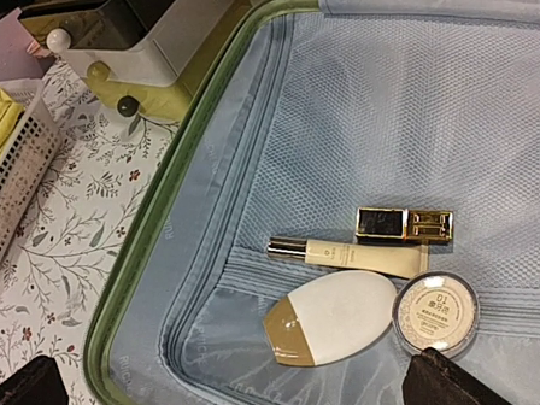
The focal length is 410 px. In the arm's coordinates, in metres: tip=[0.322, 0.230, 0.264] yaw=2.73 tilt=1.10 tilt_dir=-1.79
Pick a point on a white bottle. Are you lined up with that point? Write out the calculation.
White bottle: at (327, 320)
Spot straight below the gripper: (340, 403)
Gap right in the picture: about -0.003 m
Gap up in the picture: about 0.060 m
Picture right, in the arm's axes = (cos(yaw), sin(yaw)) = (cos(2.73), sin(2.73)) = (-0.916, 0.400)
Picture up, in the arm's axes = (-sin(yaw), cos(yaw)) = (-0.400, -0.916)
Move = gap right * picture right + gap up * picture up = -0.003 * (-0.916, 0.400) + 0.060 * (-0.400, -0.916) = (-0.021, -0.056) m
Goal = tip + move = (0.322, 0.230) + (-0.021, -0.056) = (0.301, 0.174) m
Length of the move = sqrt((-0.021)^2 + (-0.056)^2) = 0.060 m
Lined up (within 0.02 m)? 0.060 >= 0.02, so no
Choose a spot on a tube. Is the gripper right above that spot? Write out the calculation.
Tube: at (342, 257)
Spot straight below the gripper: (340, 403)
Gap right in the picture: about 0.014 m
Gap up in the picture: about 0.106 m
Picture right, in the arm's axes = (cos(yaw), sin(yaw)) = (cos(2.73), sin(2.73)) = (-0.916, 0.400)
Picture up, in the arm's axes = (-sin(yaw), cos(yaw)) = (-0.400, -0.916)
Move = gap right * picture right + gap up * picture up = 0.014 * (-0.916, 0.400) + 0.106 * (-0.400, -0.916) = (-0.055, -0.091) m
Goal = tip + move = (0.322, 0.230) + (-0.055, -0.091) = (0.267, 0.139) m
Length of the move = sqrt((-0.055)^2 + (-0.091)^2) = 0.106 m
Lined up (within 0.02 m)? 0.106 >= 0.02, so no
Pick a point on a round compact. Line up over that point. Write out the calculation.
Round compact: at (435, 311)
Spot straight below the gripper: (340, 403)
Gap right in the picture: about 0.072 m
Gap up in the picture: about 0.050 m
Picture right, in the arm's axes = (cos(yaw), sin(yaw)) = (cos(2.73), sin(2.73)) = (-0.916, 0.400)
Picture up, in the arm's axes = (-sin(yaw), cos(yaw)) = (-0.400, -0.916)
Move = gap right * picture right + gap up * picture up = 0.072 * (-0.916, 0.400) + 0.050 * (-0.400, -0.916) = (-0.086, -0.017) m
Goal = tip + move = (0.322, 0.230) + (-0.086, -0.017) = (0.236, 0.213) m
Length of the move = sqrt((-0.086)^2 + (-0.017)^2) = 0.088 m
Lined up to begin with (within 0.02 m)? 0.088 >= 0.02, so no
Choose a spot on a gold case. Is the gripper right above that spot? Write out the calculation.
Gold case: at (405, 226)
Spot straight below the gripper: (340, 403)
Gap right in the picture: about 0.064 m
Gap up in the picture: about 0.118 m
Picture right, in the arm's axes = (cos(yaw), sin(yaw)) = (cos(2.73), sin(2.73)) = (-0.916, 0.400)
Picture up, in the arm's axes = (-sin(yaw), cos(yaw)) = (-0.400, -0.916)
Move = gap right * picture right + gap up * picture up = 0.064 * (-0.916, 0.400) + 0.118 * (-0.400, -0.916) = (-0.106, -0.082) m
Goal = tip + move = (0.322, 0.230) + (-0.106, -0.082) = (0.216, 0.148) m
Length of the move = sqrt((-0.106)^2 + (-0.082)^2) = 0.134 m
Lined up (within 0.02 m)? 0.134 >= 0.02, so no
